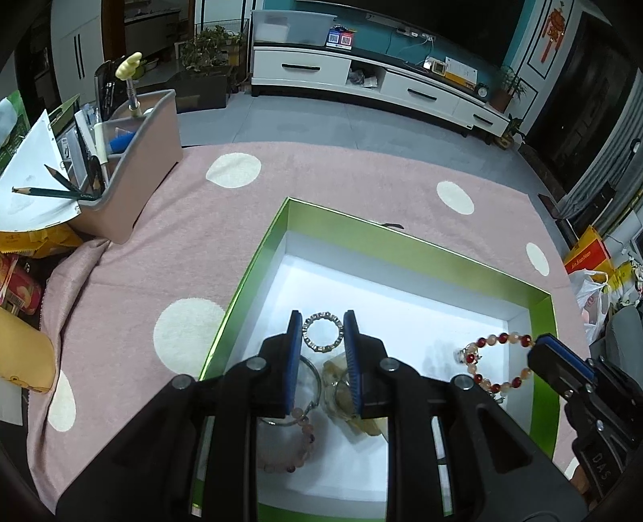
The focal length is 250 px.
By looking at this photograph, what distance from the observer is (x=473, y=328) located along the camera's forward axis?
215mm

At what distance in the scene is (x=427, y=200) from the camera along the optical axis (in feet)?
1.040

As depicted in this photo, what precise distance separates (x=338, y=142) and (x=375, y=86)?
0.658m

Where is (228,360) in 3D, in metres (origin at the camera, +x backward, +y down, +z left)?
(-0.134, 0.065, 0.057)

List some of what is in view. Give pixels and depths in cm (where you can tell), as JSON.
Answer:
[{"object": "pink cloth", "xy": [342, 176], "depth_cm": 30.7}, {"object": "small metal ring", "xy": [321, 335]}, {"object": "green box", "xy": [540, 321]}]

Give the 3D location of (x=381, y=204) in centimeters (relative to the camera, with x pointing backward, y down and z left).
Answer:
(-29.2, -6.0, -7.3)

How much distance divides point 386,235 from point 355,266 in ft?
0.159

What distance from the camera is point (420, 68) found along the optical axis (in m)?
1.304

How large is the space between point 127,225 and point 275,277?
17.6cm

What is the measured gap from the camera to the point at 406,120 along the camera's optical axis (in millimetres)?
1508

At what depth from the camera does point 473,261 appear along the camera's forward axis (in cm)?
16.9

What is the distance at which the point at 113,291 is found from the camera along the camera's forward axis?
17.4 cm

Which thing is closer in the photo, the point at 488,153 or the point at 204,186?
the point at 204,186

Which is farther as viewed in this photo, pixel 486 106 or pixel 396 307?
pixel 486 106

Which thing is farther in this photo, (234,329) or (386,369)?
(234,329)

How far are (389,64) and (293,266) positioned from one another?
160.3cm

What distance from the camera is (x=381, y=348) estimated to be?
89 mm

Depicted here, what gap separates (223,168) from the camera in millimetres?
282
